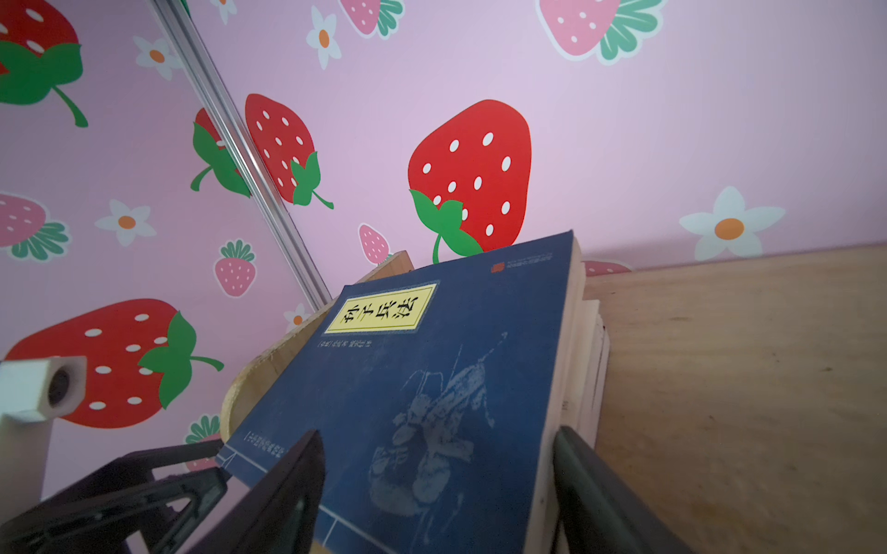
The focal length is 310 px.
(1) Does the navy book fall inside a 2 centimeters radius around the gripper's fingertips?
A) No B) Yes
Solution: A
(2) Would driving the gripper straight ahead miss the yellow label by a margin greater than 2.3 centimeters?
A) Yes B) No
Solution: A
